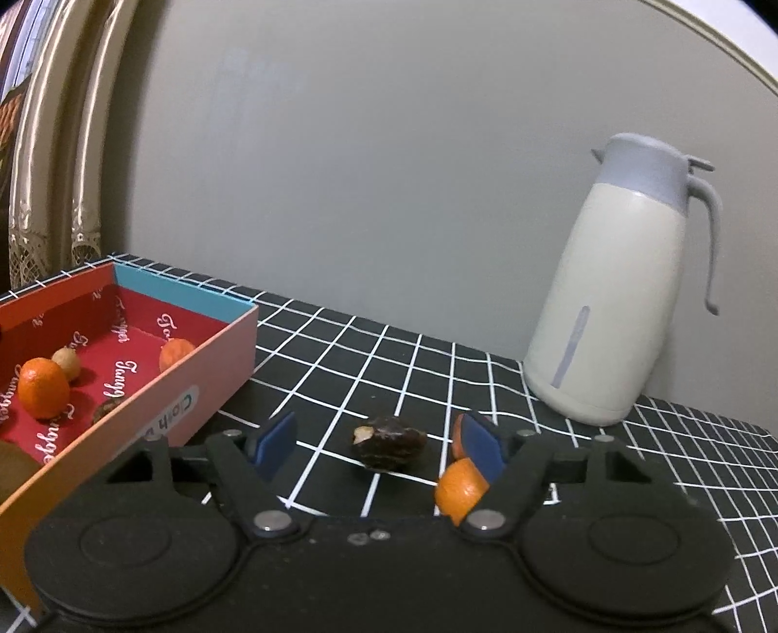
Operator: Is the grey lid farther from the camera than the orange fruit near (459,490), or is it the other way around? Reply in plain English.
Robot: Of the two, the grey lid and the orange fruit near (459,490), the farther is the grey lid.
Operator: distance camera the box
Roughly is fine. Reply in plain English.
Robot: Measured from the camera, the box is 18 cm away.
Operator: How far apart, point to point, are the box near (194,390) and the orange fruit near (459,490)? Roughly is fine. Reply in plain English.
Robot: Going straight from the box to the orange fruit near (459,490) covers 15 cm.
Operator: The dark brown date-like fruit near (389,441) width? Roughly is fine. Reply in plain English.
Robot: Edge to edge, the dark brown date-like fruit near (389,441) spans 4 cm.
